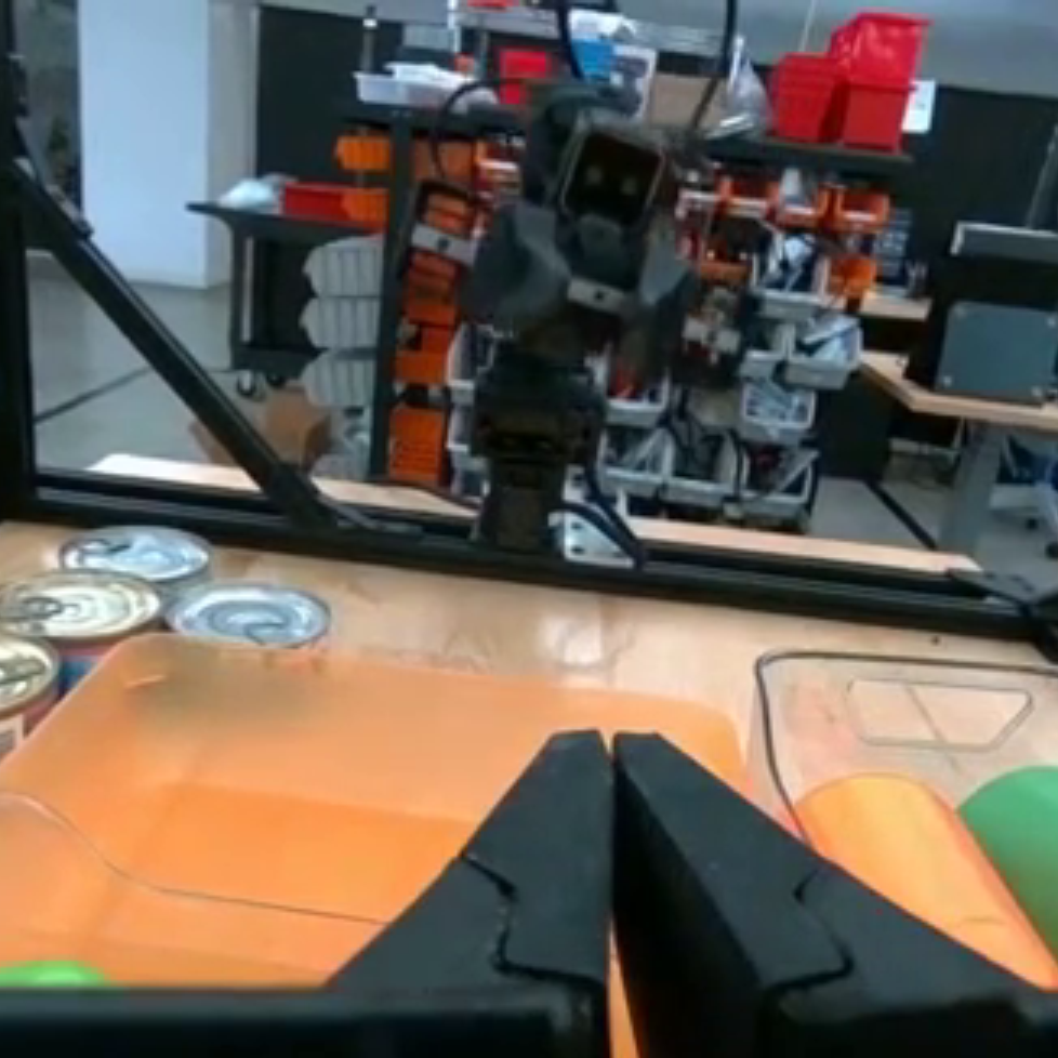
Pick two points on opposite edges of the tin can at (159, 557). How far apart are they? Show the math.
Real span ≈ 8.3 cm
Edges: (74, 537), (210, 569)
Span in pixels = √((210 − 74)² + (569 − 537)²) = 140 px
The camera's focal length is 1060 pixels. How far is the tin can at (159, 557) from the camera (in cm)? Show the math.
Distance from the camera = focal length × real span ÷ span in pixels = 1060 × 8.3 ÷ 140 = 62.8 cm
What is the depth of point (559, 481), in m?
0.698
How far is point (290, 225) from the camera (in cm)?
284.6
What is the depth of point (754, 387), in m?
2.180
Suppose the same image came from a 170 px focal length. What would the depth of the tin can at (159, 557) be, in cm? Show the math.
Distance from the camera = focal length × real span ÷ span in pixels = 170 × 8.3 ÷ 140 = 10.1 cm
